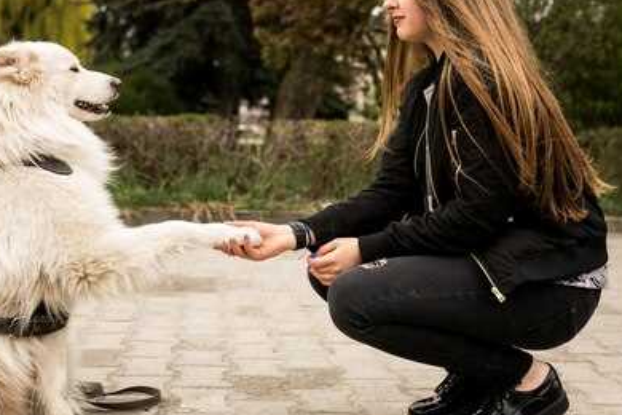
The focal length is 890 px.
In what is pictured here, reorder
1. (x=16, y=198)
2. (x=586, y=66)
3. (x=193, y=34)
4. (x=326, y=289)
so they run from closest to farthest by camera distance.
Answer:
1. (x=16, y=198)
2. (x=326, y=289)
3. (x=586, y=66)
4. (x=193, y=34)

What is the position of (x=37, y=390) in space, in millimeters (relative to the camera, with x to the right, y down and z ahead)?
(-1009, 674, 3243)

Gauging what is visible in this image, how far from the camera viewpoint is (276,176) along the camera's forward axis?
1045 centimetres

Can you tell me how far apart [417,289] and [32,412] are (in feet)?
4.93

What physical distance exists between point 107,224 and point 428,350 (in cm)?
127

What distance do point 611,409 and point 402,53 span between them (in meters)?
1.81

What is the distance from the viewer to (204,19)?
1782 cm

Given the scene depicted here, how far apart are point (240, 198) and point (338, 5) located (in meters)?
3.87

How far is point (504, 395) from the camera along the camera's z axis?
11.4 feet

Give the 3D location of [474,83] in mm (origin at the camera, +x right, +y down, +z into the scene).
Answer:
(569, -432, 3117)

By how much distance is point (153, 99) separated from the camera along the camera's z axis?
17514 millimetres

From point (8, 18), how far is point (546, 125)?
26.1m

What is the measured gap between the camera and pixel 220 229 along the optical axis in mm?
3214

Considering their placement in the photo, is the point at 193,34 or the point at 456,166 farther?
the point at 193,34

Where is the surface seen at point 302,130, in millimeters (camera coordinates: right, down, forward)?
(-107, -934, 10672)

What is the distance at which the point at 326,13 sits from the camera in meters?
12.7

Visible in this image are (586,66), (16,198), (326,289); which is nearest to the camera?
(16,198)

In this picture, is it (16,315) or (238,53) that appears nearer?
(16,315)

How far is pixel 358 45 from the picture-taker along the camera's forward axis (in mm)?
13300

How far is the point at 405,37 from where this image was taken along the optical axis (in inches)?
136

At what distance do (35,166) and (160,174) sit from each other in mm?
7410

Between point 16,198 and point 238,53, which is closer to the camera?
point 16,198

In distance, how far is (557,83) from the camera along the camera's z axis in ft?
42.1
